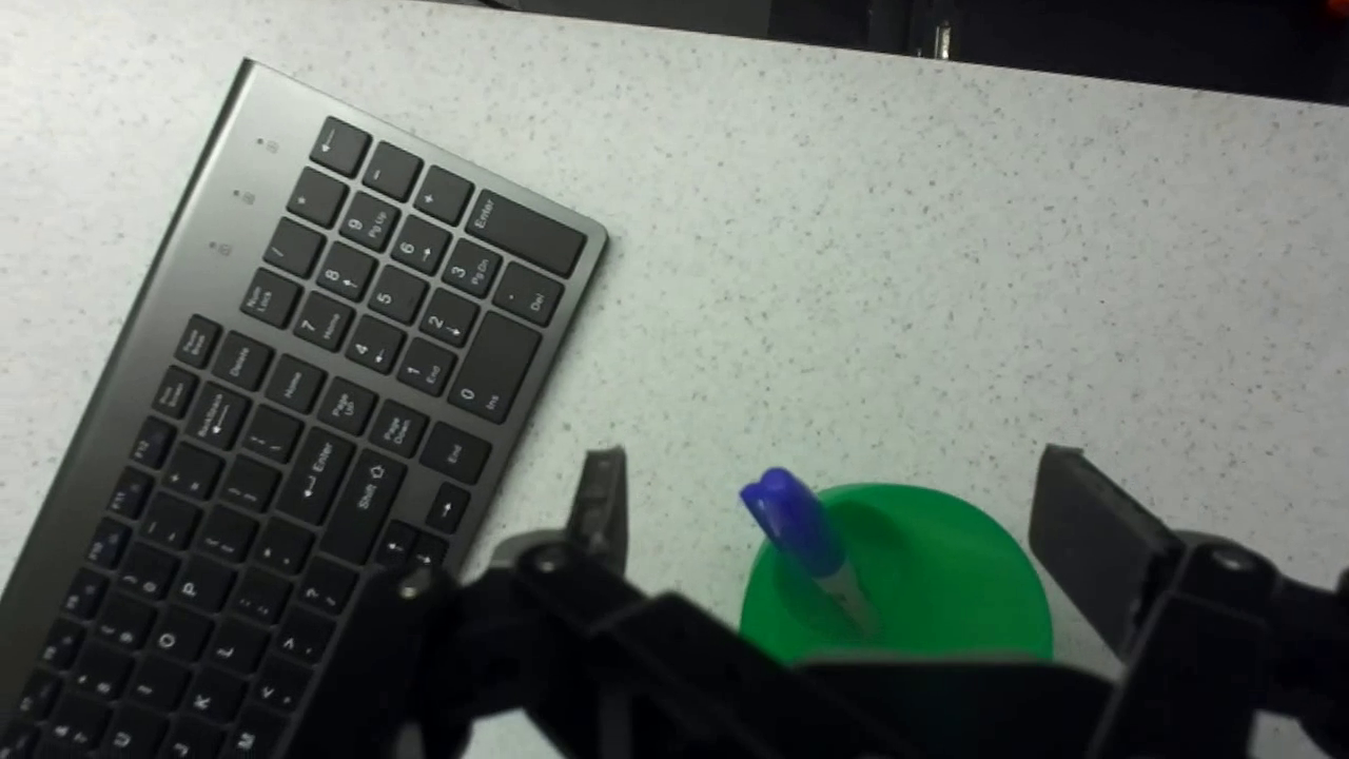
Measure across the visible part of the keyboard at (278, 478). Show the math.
Actual span ≈ 14.0 cm
Edges: (92, 393), (463, 563)
Span in the image = √((463 - 92)² + (563 - 393)²) = 408 px
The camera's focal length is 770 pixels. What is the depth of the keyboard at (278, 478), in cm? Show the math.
Distance = focal length · actual span / span in the image = 770 · 14.0 / 408 = 26.4 cm
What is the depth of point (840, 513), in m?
0.20
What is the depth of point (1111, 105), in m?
0.27
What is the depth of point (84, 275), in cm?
28.5
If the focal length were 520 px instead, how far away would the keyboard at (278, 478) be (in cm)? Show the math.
Distance = focal length · actual span / span in the image = 520 · 14.0 / 408 = 17.8 cm
